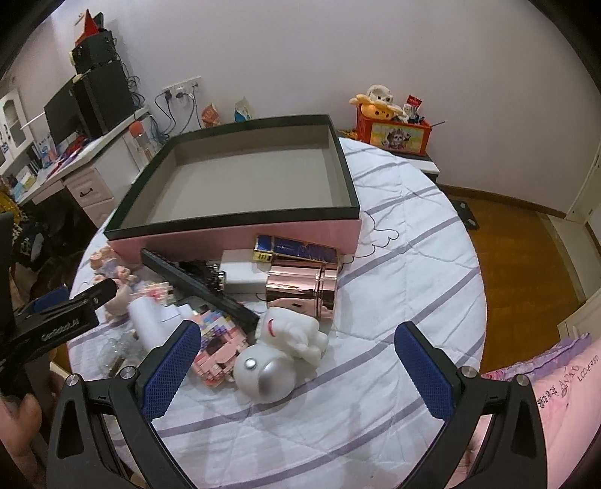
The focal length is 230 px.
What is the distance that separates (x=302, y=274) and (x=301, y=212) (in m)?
0.052

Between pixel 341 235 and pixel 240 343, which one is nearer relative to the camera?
pixel 240 343

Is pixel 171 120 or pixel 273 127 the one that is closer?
pixel 273 127

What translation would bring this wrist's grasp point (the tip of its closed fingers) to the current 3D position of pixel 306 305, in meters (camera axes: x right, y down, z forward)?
(0.006, -0.001, 0.040)

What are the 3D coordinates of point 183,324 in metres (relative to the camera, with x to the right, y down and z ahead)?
(-0.053, 0.032, 0.097)

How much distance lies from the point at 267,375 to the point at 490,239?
1.602 metres

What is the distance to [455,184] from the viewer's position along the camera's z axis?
127.4 centimetres

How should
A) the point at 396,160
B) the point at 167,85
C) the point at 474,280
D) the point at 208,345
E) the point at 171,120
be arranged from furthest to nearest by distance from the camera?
the point at 171,120
the point at 167,85
the point at 396,160
the point at 474,280
the point at 208,345

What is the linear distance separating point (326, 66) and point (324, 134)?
847mm

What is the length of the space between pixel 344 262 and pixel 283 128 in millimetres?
255

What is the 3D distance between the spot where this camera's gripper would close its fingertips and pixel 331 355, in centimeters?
6.4

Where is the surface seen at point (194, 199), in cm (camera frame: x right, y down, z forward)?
(-14.5, -8.2, 29.8)

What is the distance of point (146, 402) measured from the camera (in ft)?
0.178

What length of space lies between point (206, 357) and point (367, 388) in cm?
12.3

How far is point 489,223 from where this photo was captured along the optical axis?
1177 millimetres

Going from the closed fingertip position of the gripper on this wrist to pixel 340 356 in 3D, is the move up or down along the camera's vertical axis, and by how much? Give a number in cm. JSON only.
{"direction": "down", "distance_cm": 4.2}

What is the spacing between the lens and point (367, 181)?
0.967ft

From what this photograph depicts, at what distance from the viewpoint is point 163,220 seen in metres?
0.279

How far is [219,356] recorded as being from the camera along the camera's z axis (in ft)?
0.502

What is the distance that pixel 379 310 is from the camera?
0.189 m

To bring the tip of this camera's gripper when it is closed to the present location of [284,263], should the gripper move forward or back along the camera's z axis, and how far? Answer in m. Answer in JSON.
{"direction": "forward", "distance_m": 0.054}

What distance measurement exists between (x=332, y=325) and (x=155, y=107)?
4.685ft

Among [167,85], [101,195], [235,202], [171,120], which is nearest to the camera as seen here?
[235,202]

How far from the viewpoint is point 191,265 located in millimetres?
215

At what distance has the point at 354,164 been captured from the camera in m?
0.321

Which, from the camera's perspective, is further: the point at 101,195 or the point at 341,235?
the point at 101,195

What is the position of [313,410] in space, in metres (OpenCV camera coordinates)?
(0.013, 0.114, 0.145)
